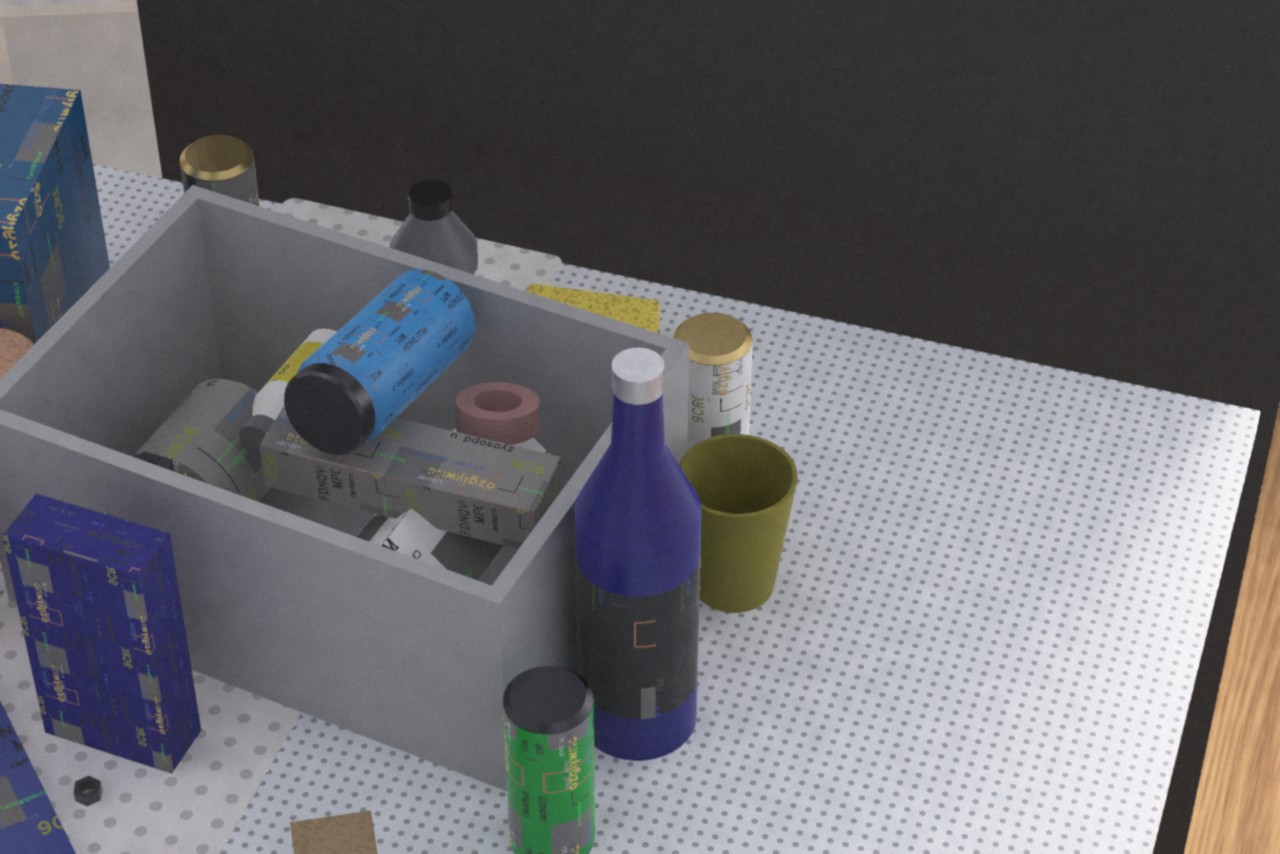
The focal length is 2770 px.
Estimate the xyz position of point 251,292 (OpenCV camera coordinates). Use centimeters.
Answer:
(-27.2, -9.4, 194.4)

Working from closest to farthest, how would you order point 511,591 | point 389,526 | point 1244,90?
point 511,591 < point 389,526 < point 1244,90

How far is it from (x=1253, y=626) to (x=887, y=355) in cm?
111.1

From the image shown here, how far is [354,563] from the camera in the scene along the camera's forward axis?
166.3cm

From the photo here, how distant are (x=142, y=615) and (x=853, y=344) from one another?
63.3 cm

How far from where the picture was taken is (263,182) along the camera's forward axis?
2.35m

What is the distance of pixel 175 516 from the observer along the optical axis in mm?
1715

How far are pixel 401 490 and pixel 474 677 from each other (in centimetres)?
14.6

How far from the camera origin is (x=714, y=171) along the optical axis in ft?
7.16

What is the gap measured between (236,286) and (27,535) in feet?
1.14

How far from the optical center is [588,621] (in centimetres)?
169.3

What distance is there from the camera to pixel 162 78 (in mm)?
2304

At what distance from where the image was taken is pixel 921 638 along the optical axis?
183.7 cm

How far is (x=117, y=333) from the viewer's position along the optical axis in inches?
73.38

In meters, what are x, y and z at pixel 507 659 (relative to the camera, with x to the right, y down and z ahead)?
(-0.080, 0.140, 1.664)

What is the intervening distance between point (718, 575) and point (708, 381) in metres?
0.13

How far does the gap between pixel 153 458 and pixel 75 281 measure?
0.693 ft

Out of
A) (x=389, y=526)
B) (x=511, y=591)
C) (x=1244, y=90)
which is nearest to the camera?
(x=511, y=591)

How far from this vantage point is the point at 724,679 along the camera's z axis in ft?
5.94

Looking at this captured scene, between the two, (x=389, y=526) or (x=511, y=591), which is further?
(x=389, y=526)

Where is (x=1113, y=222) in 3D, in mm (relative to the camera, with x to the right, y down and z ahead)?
(357, -154, 2090)

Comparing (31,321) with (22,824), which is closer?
(22,824)
